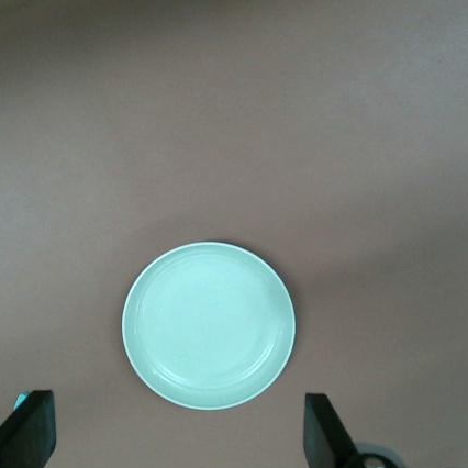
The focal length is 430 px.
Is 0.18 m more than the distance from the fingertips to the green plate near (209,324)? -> No
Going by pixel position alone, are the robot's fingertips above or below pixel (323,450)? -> Above
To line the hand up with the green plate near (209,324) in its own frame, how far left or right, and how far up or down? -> Right 0.011 m / down 0.071 m
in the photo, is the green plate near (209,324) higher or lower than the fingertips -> Higher
